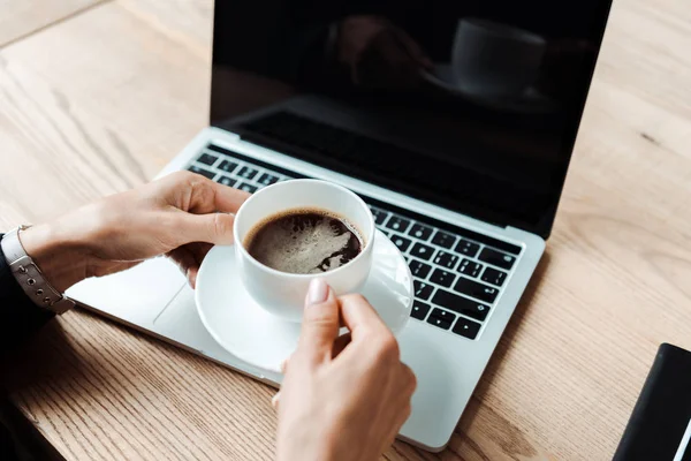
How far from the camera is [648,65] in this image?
107cm

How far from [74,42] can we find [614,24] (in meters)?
0.83

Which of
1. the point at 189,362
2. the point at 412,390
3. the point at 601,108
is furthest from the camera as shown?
the point at 601,108

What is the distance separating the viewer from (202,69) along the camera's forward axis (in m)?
1.07

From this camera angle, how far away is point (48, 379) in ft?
2.27

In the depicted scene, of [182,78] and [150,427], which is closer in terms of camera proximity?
[150,427]

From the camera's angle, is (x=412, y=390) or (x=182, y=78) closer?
(x=412, y=390)

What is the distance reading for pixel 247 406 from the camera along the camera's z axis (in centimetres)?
68

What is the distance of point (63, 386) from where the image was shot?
688mm

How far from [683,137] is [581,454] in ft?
1.66

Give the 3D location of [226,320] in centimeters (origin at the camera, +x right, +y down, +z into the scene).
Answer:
(-11, 8, 65)

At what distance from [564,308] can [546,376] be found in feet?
0.31

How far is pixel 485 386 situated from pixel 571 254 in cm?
22

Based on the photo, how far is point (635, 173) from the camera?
0.93m

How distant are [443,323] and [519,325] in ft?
0.29

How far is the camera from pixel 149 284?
0.76 metres

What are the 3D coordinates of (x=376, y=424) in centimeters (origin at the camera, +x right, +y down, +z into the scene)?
(2, 15, 57)

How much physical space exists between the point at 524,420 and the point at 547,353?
0.28 ft

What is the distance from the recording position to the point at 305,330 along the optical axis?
0.57m

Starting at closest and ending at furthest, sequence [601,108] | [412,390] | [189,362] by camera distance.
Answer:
1. [412,390]
2. [189,362]
3. [601,108]

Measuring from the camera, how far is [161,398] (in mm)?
684

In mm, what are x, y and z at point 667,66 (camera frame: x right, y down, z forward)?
(470, -240, 1067)
